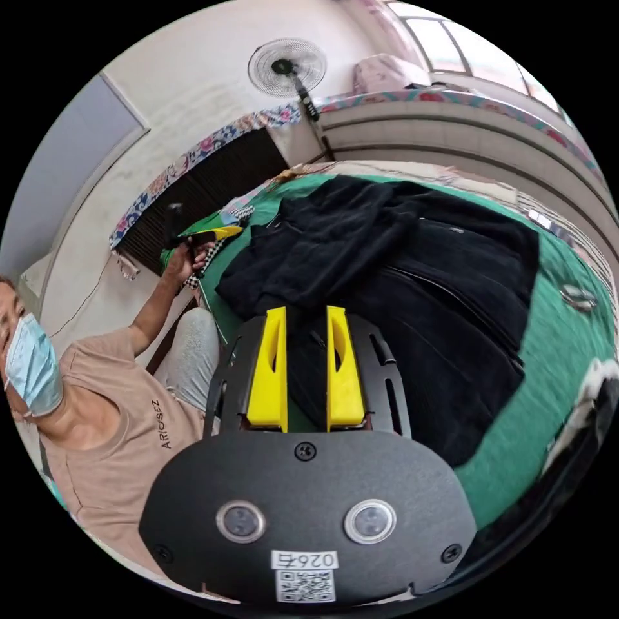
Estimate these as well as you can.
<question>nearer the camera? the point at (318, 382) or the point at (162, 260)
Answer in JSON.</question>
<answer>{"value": "point at (318, 382)"}</answer>
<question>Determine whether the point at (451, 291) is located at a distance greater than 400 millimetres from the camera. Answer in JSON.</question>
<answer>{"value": false}</answer>
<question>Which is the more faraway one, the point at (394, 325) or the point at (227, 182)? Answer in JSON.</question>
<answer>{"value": "point at (227, 182)"}</answer>
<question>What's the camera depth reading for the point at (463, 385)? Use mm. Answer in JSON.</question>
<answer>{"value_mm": 172}</answer>
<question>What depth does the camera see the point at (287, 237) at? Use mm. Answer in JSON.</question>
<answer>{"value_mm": 492}</answer>
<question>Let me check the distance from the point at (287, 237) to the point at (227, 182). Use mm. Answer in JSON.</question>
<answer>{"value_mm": 946}</answer>
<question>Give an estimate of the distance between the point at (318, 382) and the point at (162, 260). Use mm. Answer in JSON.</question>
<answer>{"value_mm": 948}</answer>
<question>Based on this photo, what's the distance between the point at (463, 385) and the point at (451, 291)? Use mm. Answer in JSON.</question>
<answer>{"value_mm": 137}</answer>
